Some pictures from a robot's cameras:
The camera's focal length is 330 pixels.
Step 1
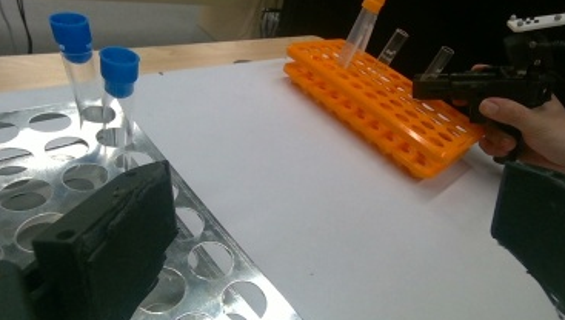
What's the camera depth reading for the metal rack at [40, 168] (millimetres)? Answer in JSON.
{"estimate_mm": 157}
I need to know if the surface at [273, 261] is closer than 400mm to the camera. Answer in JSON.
{"estimate": true}
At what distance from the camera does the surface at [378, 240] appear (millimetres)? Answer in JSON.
{"estimate_mm": 276}
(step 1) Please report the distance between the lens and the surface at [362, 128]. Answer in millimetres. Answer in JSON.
{"estimate_mm": 381}
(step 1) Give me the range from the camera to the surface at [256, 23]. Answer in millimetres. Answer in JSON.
{"estimate_mm": 1832}
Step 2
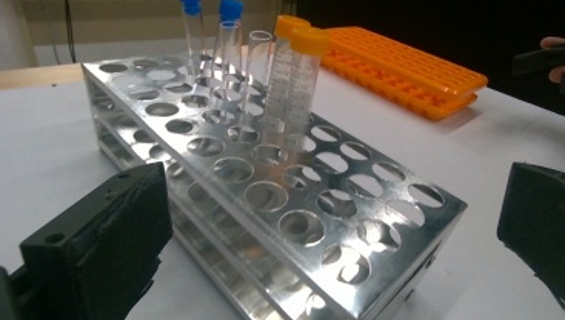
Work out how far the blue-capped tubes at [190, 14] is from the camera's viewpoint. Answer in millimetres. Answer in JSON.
{"estimate_mm": 255}
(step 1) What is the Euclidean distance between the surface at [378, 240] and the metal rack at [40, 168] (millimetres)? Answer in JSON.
{"estimate_mm": 235}
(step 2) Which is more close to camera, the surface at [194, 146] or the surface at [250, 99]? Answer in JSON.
{"estimate": "surface at [194, 146]"}
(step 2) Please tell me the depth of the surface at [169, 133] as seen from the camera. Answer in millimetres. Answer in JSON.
{"estimate_mm": 181}
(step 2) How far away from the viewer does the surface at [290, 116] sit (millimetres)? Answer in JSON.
{"estimate_mm": 200}
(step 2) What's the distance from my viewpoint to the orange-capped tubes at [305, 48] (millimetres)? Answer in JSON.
{"estimate_mm": 186}
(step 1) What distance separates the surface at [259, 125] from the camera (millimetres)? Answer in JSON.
{"estimate_mm": 361}
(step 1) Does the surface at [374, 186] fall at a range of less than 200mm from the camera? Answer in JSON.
{"estimate": false}
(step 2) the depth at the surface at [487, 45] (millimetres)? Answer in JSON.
{"estimate_mm": 1033}
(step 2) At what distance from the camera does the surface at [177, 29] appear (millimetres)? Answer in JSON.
{"estimate_mm": 1611}
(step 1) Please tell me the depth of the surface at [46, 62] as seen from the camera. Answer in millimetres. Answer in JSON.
{"estimate_mm": 379}
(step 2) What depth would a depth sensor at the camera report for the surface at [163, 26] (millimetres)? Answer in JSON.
{"estimate_mm": 1564}
